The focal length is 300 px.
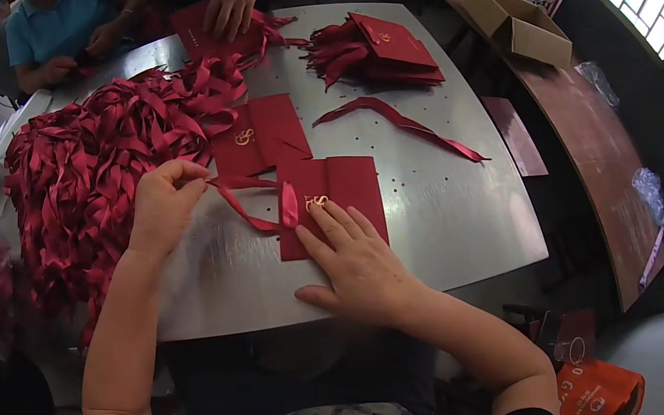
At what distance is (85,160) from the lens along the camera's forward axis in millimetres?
345

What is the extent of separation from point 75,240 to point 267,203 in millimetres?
297

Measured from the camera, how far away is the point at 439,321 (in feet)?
0.960

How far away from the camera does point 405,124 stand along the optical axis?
457mm

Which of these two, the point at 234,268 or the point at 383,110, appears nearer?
the point at 234,268

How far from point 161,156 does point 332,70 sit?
0.319 m

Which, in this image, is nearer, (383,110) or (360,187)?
(360,187)

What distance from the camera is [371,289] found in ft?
0.999

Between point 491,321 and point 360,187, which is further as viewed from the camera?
point 360,187

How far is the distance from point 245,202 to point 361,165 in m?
0.171

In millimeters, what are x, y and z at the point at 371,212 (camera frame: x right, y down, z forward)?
(53, 7, 397)

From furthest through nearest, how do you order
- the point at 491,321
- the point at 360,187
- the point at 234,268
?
the point at 360,187 > the point at 234,268 > the point at 491,321

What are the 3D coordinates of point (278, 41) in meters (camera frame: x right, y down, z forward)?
(-0.100, -0.352, 0.549)

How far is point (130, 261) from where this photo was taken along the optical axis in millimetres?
246

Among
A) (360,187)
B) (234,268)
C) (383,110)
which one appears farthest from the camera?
(383,110)

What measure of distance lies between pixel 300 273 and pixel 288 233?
0.053m

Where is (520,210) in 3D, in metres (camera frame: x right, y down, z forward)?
(0.306, -0.004, 0.413)

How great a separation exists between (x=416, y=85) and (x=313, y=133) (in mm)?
221

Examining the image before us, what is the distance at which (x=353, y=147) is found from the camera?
1.441 ft

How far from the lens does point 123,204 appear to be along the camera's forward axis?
1.115 ft

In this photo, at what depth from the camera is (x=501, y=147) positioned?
46.8 cm

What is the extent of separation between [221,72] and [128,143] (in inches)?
8.20

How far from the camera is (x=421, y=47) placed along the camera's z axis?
52.9 cm
